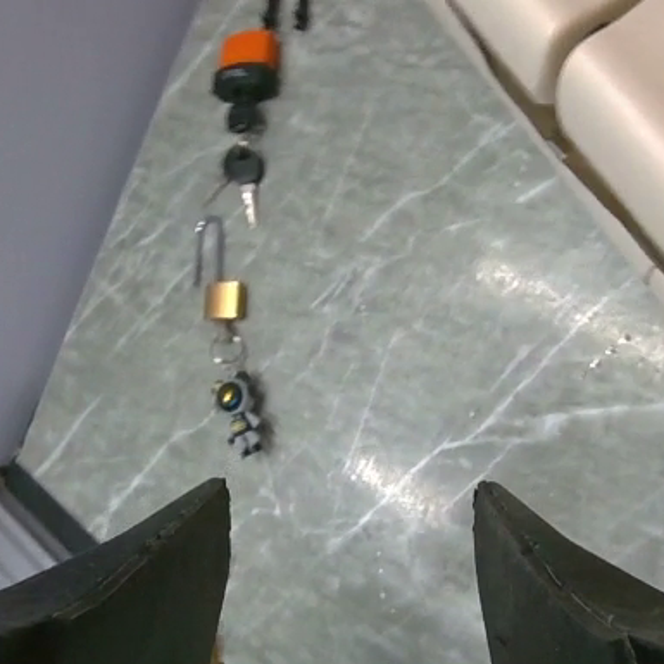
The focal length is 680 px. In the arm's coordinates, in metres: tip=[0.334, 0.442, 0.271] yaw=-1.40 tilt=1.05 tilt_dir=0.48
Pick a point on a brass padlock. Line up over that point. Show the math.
Brass padlock: pixel (226, 297)
Where the gripper would land: (593, 483)
Offset right in the image: about -0.241 m
Offset up in the image: about 0.130 m
Image right, in the arm's axes = (cos(yaw), sin(yaw)) = (cos(-1.40), sin(-1.40)) = (0.170, -0.985)
Image up, in the arm's axes = (-sin(yaw), cos(yaw)) = (0.985, 0.170)
Move = offset right * image right + offset up * image up = -0.241 * (0.170, -0.985) + 0.130 * (0.985, 0.170) = (0.087, 0.259) m
Goal = tip + move = (0.334, 0.442) + (0.087, 0.259) = (0.421, 0.701) m
Distance to move = sqrt(0.087^2 + 0.259^2) = 0.273 m
Lined up already (within 0.02 m)? 0.273 >= 0.02, so no
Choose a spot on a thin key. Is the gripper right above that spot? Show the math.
Thin key: pixel (245, 168)
Where the gripper would land: (593, 483)
Offset right in the image: about -0.228 m
Offset up in the image: about 0.222 m
Image right, in the arm's axes = (cos(yaw), sin(yaw)) = (cos(-1.40), sin(-1.40)) = (0.170, -0.985)
Image up, in the arm's axes = (-sin(yaw), cos(yaw)) = (0.985, 0.170)
Move = offset right * image right + offset up * image up = -0.228 * (0.170, -0.985) + 0.222 * (0.985, 0.170) = (0.180, 0.262) m
Goal = tip + move = (0.334, 0.442) + (0.180, 0.262) = (0.514, 0.704) m
Distance to move = sqrt(0.180^2 + 0.262^2) = 0.318 m
Lined up (within 0.02 m)? 0.318 >= 0.02, so no
